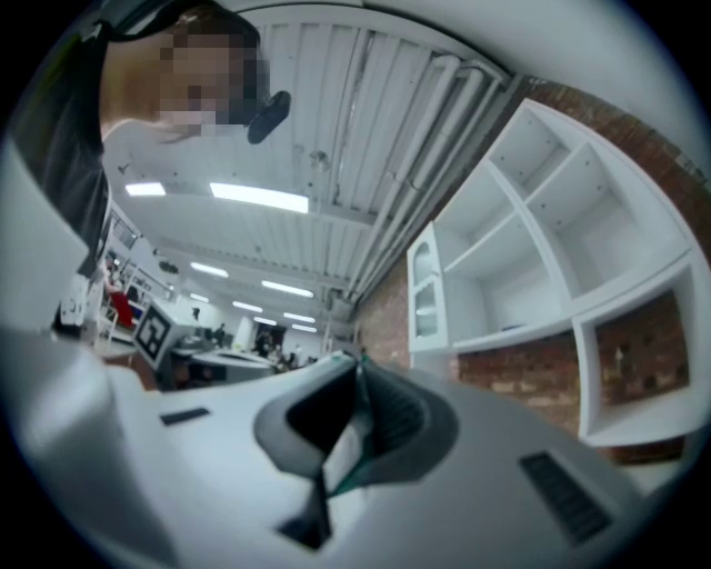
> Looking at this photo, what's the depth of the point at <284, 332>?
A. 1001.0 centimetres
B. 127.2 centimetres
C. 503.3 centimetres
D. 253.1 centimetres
C
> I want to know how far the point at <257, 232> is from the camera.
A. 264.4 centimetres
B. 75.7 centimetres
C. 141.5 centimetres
A
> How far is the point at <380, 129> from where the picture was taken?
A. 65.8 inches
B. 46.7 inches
B
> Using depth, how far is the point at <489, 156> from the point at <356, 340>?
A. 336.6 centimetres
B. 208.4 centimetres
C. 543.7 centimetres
A
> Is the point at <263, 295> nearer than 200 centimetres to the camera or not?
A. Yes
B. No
B
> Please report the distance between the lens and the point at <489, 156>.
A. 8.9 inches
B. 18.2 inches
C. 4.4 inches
B
